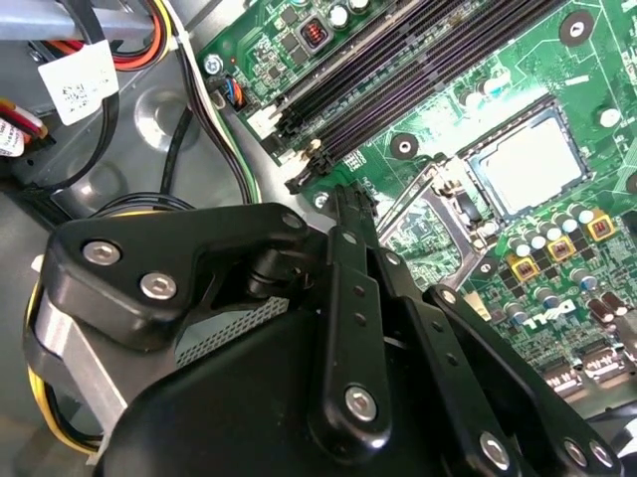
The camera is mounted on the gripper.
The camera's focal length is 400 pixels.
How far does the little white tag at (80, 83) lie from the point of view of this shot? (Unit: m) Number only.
0.091
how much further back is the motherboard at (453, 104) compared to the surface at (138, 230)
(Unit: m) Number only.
0.079
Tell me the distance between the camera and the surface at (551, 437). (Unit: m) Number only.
0.079
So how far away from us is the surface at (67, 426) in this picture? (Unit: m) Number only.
0.141
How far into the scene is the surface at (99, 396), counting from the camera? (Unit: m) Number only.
0.067
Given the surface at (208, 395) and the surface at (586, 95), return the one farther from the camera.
surface at (586, 95)
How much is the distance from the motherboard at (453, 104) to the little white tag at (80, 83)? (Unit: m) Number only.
0.133
